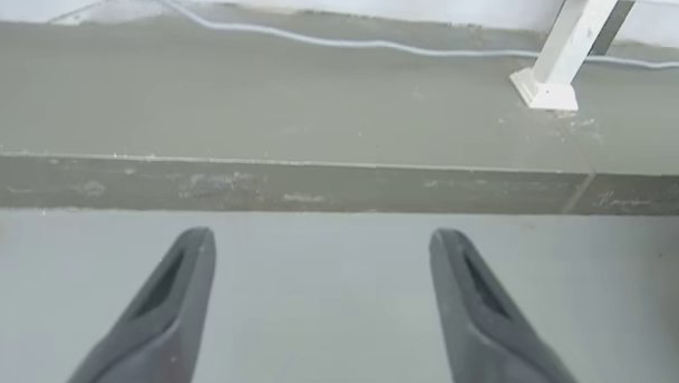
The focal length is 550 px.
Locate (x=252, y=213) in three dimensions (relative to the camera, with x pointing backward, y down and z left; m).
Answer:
(-0.601, 0.024, 0.097)

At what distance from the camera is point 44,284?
493 millimetres

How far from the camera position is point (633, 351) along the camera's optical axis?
0.568 metres

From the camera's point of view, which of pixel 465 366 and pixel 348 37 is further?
pixel 348 37

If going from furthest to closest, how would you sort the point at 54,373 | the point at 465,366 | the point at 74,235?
the point at 74,235 > the point at 54,373 > the point at 465,366

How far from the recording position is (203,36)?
0.710 meters

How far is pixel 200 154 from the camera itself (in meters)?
0.549

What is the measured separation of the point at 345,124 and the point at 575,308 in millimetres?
321

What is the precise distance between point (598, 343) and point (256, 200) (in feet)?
1.261

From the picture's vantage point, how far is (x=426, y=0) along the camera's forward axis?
0.859 m

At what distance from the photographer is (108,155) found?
0.521 meters

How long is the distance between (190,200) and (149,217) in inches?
1.85

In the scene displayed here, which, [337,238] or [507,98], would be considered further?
[507,98]

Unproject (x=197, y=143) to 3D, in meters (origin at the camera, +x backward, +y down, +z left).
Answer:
(-0.561, -0.050, 0.147)

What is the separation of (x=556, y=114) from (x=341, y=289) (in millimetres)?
383

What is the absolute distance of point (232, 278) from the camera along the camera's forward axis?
0.536 metres

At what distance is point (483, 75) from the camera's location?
2.511 feet

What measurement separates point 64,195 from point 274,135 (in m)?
0.227

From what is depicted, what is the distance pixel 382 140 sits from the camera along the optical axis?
62.2 cm

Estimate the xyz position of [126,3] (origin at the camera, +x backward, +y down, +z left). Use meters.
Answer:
(-0.734, -0.256, 0.290)

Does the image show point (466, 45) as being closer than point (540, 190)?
No

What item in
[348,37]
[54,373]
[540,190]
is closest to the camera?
[54,373]

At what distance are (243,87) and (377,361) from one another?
34.8cm
